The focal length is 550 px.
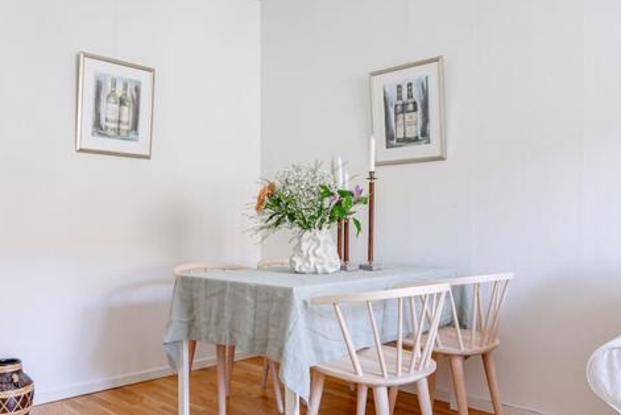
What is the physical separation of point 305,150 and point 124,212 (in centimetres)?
126

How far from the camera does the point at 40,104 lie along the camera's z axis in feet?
9.71

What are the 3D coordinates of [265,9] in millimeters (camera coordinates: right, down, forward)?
(-334, -1461, 4116)

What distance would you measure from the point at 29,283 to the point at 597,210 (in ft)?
9.34

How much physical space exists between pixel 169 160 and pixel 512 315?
2.22 metres

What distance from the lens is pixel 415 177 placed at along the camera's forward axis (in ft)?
10.3

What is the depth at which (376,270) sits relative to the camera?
2.69 metres

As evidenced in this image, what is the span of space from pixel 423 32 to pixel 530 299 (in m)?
1.54

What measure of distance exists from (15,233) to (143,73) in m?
1.22

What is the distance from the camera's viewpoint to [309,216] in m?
2.42

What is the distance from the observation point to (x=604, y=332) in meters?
2.46

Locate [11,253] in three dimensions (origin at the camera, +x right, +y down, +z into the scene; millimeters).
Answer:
(-1575, 243, 2847)

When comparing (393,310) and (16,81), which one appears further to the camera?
(16,81)

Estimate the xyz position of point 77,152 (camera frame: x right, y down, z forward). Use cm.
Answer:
(-133, -31, 310)

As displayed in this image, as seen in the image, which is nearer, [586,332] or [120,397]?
[586,332]

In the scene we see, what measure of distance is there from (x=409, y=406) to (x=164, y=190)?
1.96 meters

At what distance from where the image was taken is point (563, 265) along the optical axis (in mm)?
2599

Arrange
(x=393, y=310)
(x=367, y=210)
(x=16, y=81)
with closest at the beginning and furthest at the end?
(x=393, y=310), (x=16, y=81), (x=367, y=210)

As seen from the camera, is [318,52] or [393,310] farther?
[318,52]

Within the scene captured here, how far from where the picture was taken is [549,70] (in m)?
2.67

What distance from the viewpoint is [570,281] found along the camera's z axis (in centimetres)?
258

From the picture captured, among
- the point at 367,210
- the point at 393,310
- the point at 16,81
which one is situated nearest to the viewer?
the point at 393,310

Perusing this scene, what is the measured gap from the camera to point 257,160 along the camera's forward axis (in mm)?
4107
